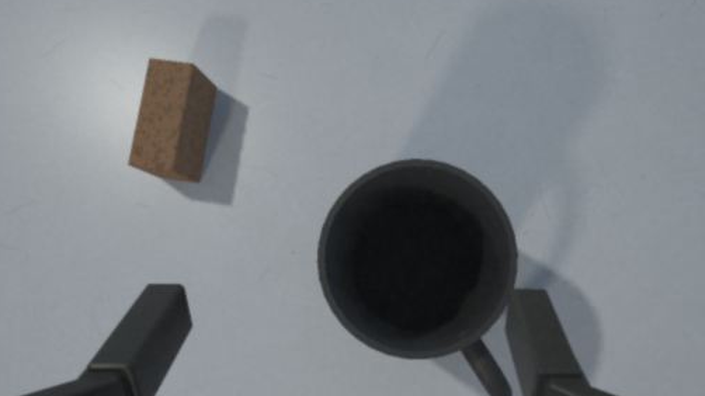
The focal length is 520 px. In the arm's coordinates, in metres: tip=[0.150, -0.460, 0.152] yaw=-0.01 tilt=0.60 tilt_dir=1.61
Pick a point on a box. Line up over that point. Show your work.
Box: pixel (173, 121)
Where the gripper would land if lowered straight down: (387, 293)
Offset right in the picture: about -0.116 m
Offset up in the picture: about 0.090 m
Picture right, in the arm's axes = (cos(yaw), sin(yaw)) = (cos(-0.01), sin(-0.01)) = (1.000, -0.010)
Picture up, in the arm's axes = (-sin(yaw), cos(yaw)) = (0.010, 1.000)
Move = offset right * picture right + offset up * picture up = -0.116 * (1.000, -0.010) + 0.090 * (0.010, 1.000) = (-0.115, 0.091) m
Goal = tip + move = (0.150, -0.460) + (-0.115, 0.091) = (0.035, -0.369) m
Length of the move = sqrt((-0.115)^2 + 0.091^2) = 0.147 m
Lined up before moving (within 0.02 m)? 0.147 >= 0.02, so no
